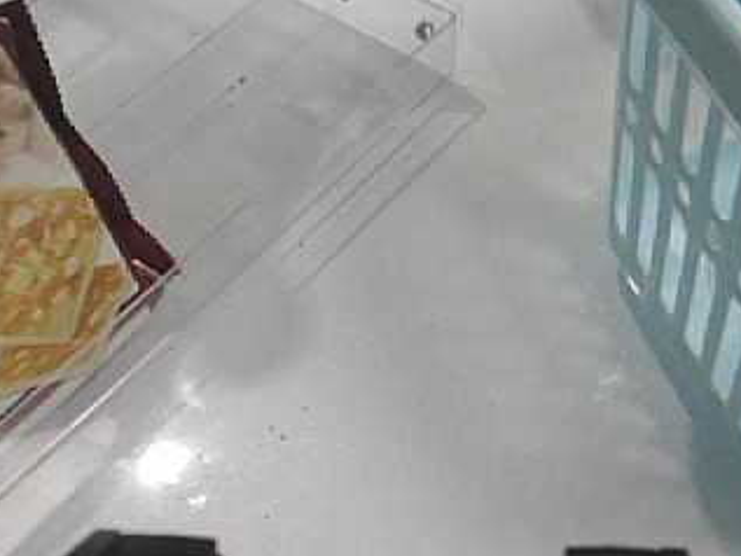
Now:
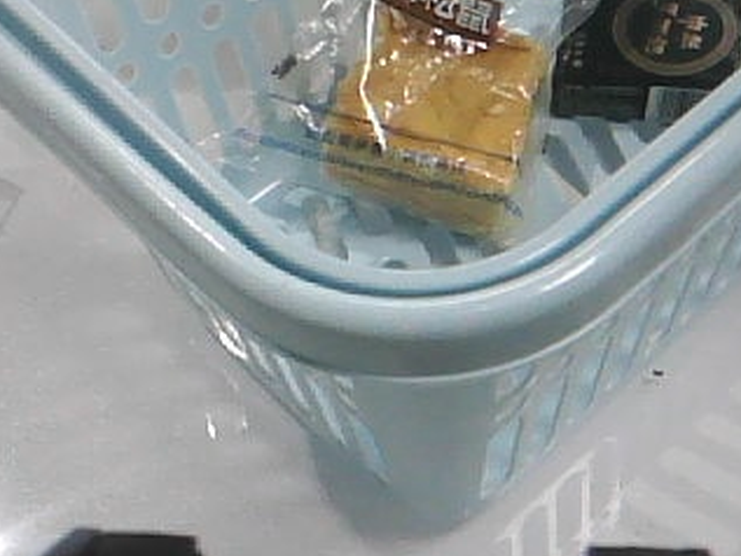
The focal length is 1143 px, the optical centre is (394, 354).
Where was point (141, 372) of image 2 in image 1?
[551, 308]
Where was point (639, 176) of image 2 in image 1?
out of view
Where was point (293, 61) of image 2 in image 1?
out of view
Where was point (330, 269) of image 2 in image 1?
out of view
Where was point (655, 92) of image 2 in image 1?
out of view
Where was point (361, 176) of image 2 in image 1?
out of view
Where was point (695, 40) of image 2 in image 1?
out of view
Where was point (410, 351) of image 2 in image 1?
out of view
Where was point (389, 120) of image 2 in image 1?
out of view
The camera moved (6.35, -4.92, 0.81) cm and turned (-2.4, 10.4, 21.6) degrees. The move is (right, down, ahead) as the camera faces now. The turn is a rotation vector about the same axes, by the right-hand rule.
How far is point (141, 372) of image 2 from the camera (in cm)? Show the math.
In image 1: (551, 308)
Lens distortion: small
Corrected for the turn = (551, 308) rotated by (2.4, -10.4, -21.6) degrees = (311, 246)
Disparity in x = 311 - 141 = 170 px
Pixels from centre = 311 - 394 = -83 px
Depth = (focal length · move right - pixels from centre · move ahead) / disparity = (1143 · 6.35 - (-83) · 0.81) / 170 = (7258.05 - (-67.23)) / 170 = 7325.28 / 170 = 43.1 cm
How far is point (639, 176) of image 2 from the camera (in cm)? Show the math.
In image 1: out of view, so can't triangulate
Depth ≈ 23.5 cm
